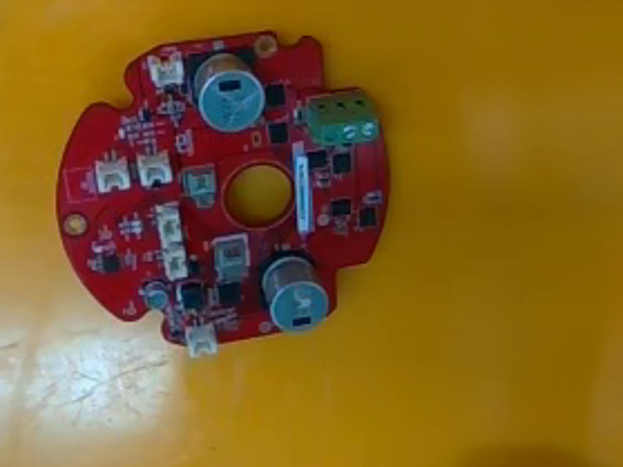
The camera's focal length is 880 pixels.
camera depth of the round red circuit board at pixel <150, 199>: 0.235 m.
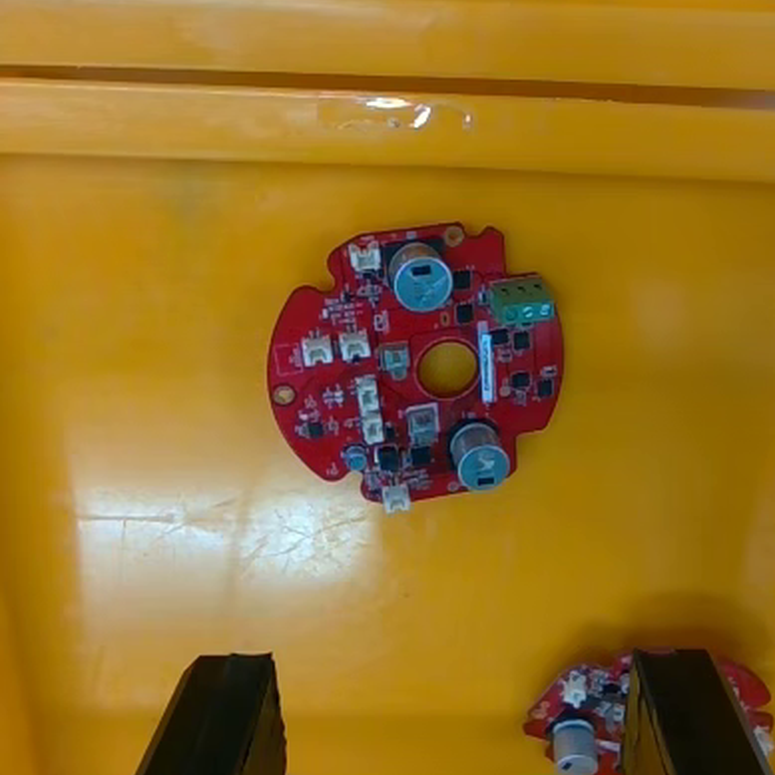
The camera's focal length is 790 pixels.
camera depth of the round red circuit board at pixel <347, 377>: 0.236 m.
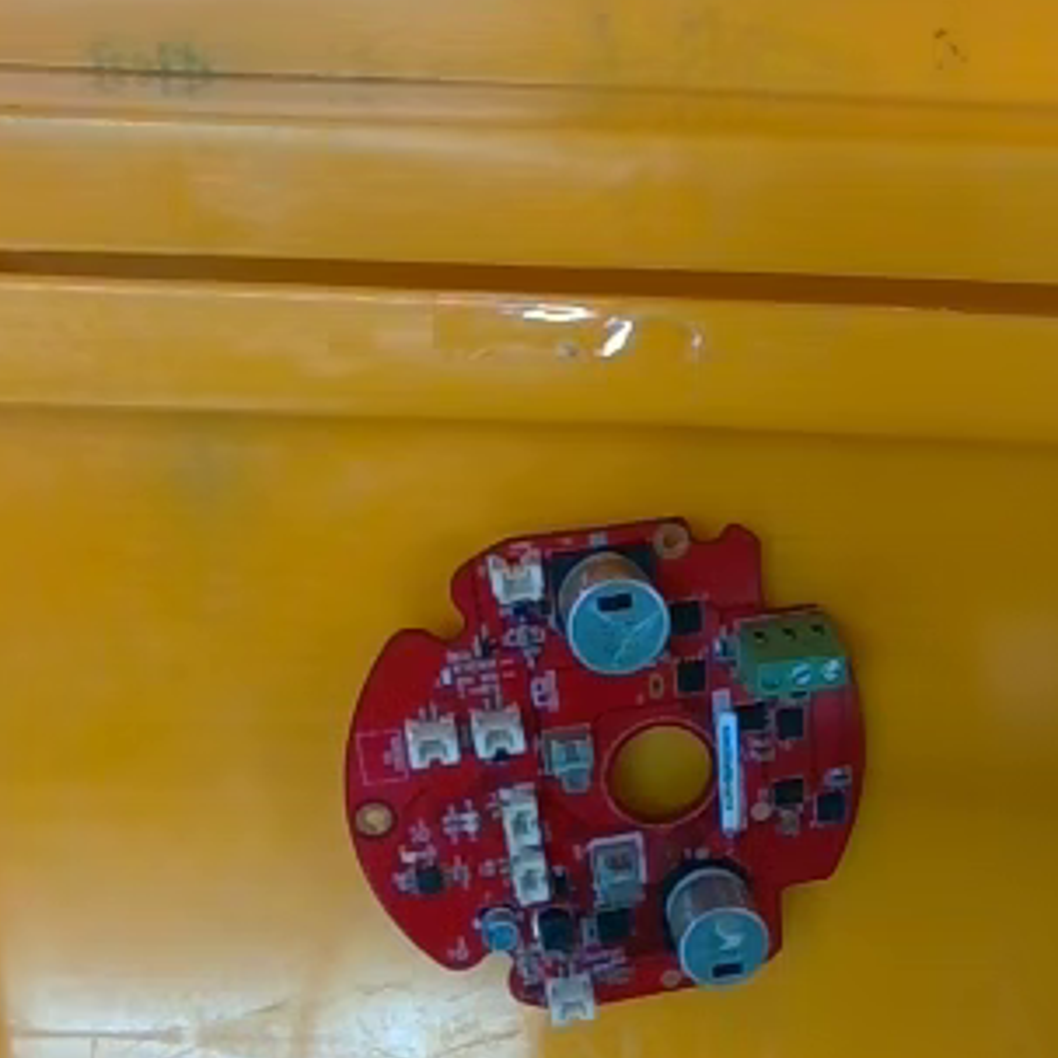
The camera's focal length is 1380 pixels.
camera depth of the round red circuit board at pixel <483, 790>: 0.236 m.
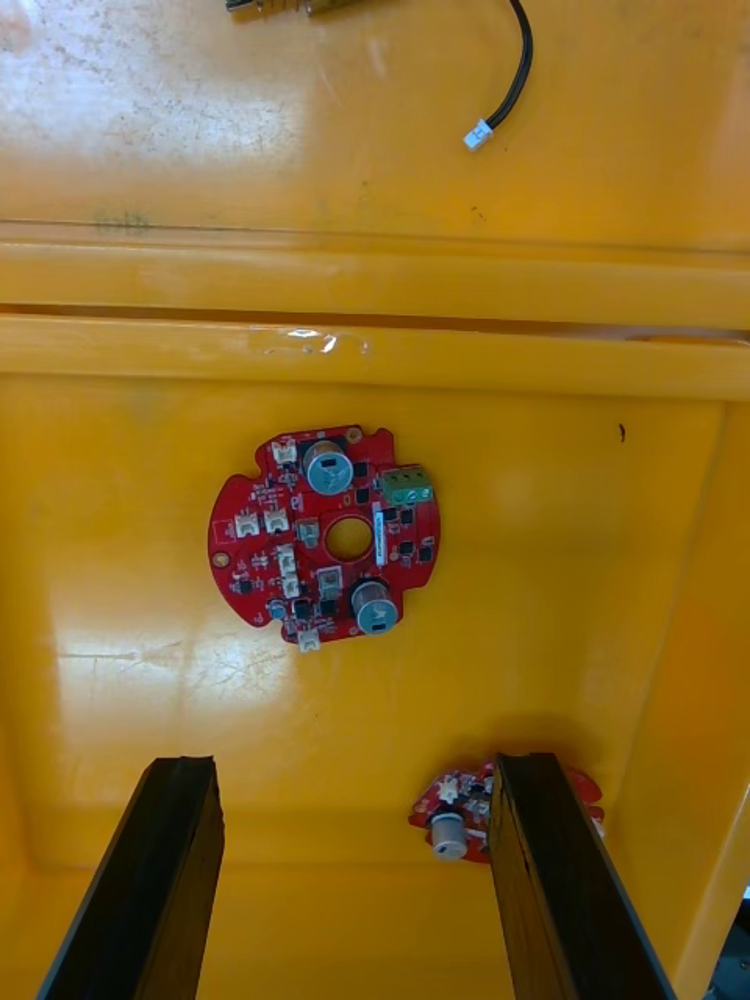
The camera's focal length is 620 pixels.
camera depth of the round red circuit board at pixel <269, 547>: 0.236 m.
